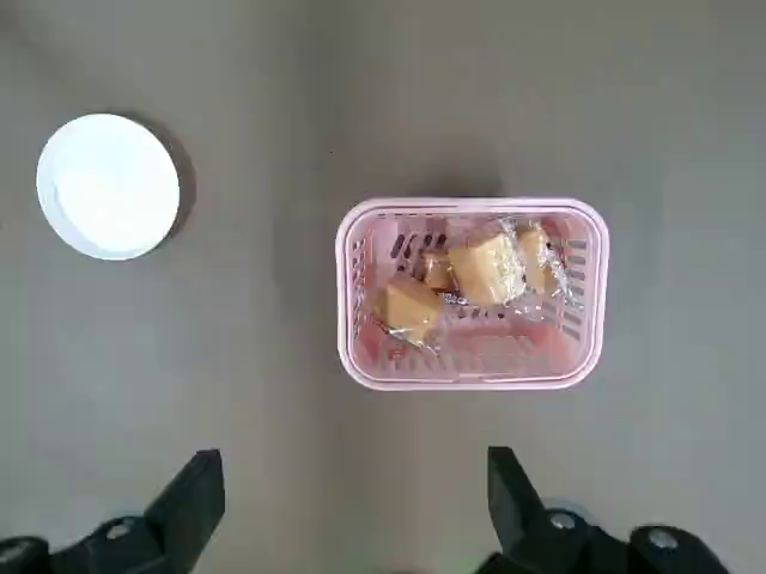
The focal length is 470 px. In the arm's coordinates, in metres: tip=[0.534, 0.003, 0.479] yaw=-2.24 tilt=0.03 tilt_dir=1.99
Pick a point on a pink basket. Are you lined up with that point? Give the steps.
Pink basket: pixel (496, 352)
Going straight down, the gripper lands at: (382, 289)
Gap right in the picture ≈ 0.139 m
Gap up in the picture ≈ -0.085 m
Picture right, in the arm's axes = (cos(yaw), sin(yaw)) = (cos(-2.24), sin(-2.24)) = (-0.620, -0.784)
Picture up, in the arm's axes = (-sin(yaw), cos(yaw)) = (0.784, -0.620)
Move = gap right × picture right + gap up × picture up = 0.139 × (-0.620, -0.784) + (-0.085) × (0.784, -0.620) = (-0.153, -0.056) m
Target = tip + move = (0.534, 0.003) + (-0.153, -0.056) = (0.381, -0.053) m
Distance to move = √((-0.153)² + (-0.056)²) = 0.163 m
Lined up (within 0.02 m)? 0.163 ≥ 0.02, so no
